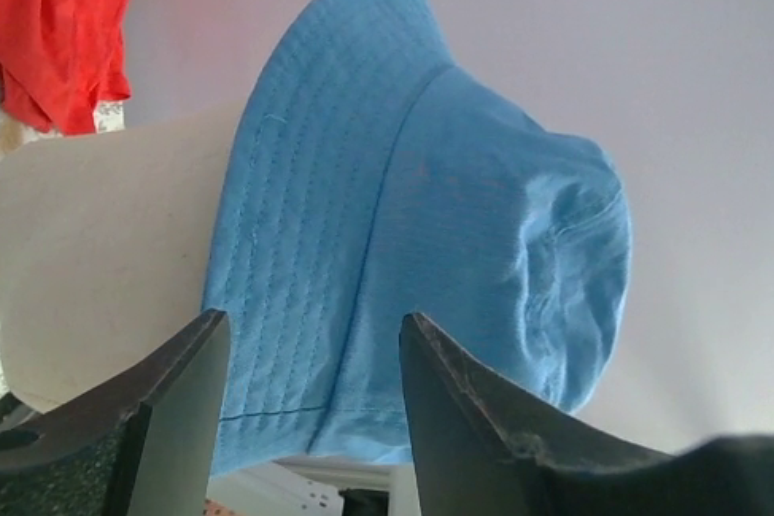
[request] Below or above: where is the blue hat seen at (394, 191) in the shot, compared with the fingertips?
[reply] above
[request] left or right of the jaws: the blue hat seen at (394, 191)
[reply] right
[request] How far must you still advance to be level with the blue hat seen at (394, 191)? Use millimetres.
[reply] approximately 66 mm
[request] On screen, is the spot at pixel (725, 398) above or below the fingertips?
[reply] below
